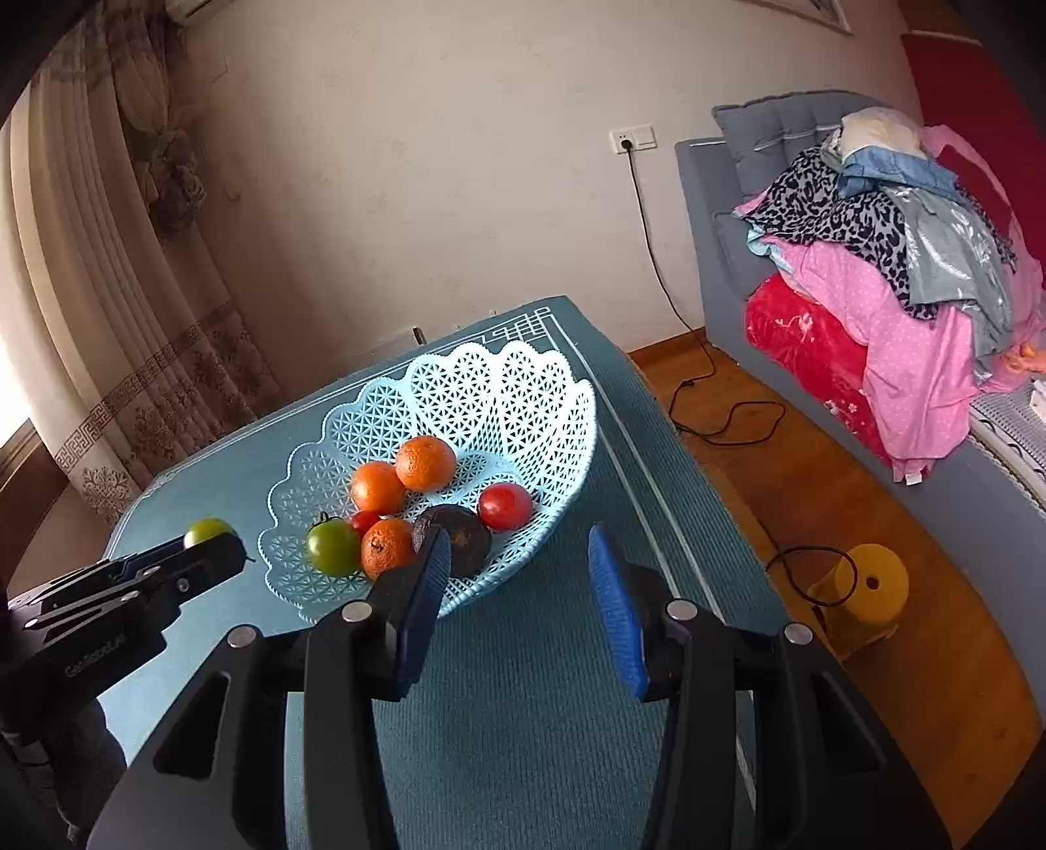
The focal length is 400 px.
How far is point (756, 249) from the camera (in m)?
1.093
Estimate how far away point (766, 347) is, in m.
1.163
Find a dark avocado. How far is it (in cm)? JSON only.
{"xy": [470, 538], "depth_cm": 20.4}
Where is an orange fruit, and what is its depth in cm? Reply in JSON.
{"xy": [426, 464], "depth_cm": 24.6}
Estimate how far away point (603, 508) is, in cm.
22.6
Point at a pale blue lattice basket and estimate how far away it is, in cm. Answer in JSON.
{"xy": [514, 414], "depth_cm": 27.9}
